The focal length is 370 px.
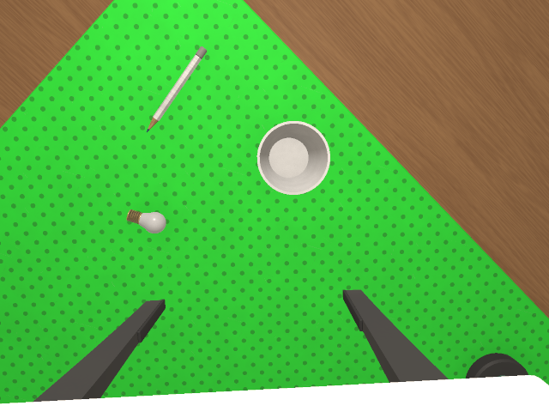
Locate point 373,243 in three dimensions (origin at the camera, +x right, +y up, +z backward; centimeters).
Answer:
(14.2, -5.4, -53.1)

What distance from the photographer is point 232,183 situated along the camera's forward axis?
51.1 centimetres

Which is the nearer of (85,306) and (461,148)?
(85,306)

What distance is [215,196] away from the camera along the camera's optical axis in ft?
1.681

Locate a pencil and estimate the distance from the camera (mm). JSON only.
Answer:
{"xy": [177, 87], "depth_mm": 482}

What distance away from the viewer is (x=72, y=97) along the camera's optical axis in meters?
0.487

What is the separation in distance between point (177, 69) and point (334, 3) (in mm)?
902

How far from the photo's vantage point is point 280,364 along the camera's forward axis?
55.0 centimetres

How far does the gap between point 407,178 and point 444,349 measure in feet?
0.874

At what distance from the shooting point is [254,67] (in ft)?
1.612

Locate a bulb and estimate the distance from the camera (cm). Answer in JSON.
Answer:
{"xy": [147, 221], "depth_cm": 48.6}

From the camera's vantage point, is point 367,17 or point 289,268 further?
point 367,17

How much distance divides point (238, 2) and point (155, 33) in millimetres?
115

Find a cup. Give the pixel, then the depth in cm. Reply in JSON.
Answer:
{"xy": [293, 157], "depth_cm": 50.6}

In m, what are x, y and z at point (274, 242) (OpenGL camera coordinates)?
(0.001, -0.052, -0.525)

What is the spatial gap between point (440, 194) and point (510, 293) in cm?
78.8

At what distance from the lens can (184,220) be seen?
51.5 centimetres

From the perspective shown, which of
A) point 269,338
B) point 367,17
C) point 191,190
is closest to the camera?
point 191,190

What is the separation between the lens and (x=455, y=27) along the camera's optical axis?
1.211 metres

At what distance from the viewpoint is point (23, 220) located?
0.506 m
